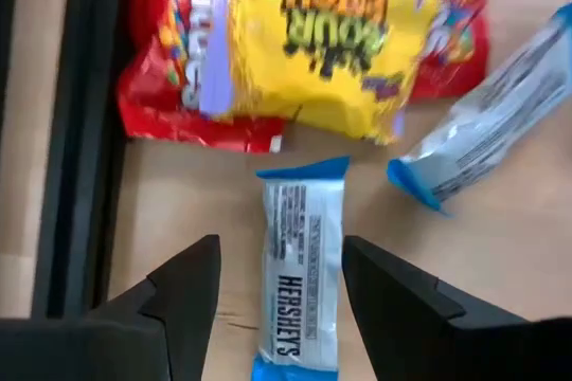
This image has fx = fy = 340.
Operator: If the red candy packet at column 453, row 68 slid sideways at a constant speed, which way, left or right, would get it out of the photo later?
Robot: left
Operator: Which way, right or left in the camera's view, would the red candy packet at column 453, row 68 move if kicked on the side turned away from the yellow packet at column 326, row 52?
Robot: left
